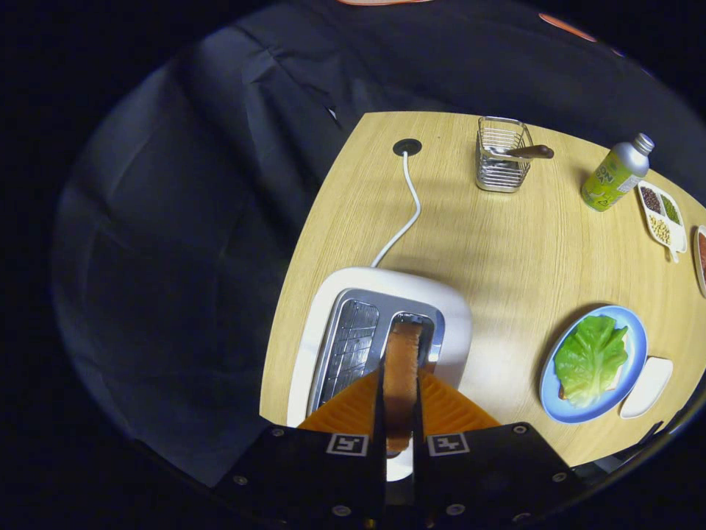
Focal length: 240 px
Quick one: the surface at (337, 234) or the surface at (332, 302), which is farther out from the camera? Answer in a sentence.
Ranking the surface at (332, 302) and the surface at (337, 234) by depth, the farther comes out as the surface at (337, 234).
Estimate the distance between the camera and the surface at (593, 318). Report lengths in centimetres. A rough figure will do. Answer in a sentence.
From where the picture was taken, the surface at (593, 318) is about 19 cm away.
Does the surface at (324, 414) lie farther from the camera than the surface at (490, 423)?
Yes.
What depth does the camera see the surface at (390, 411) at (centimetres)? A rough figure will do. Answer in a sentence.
The distance from the camera to the surface at (390, 411) is 9 cm.
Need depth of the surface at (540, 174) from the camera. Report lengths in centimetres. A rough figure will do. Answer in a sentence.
Along the camera's viewing axis, the surface at (540, 174) is 30 cm out.
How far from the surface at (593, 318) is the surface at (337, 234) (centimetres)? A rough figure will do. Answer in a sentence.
The distance from the surface at (337, 234) to the surface at (593, 318) is 44 cm.
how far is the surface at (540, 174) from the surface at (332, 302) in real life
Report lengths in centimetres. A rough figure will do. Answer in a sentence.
The distance separating the surface at (332, 302) and the surface at (540, 174) is roughly 42 cm.
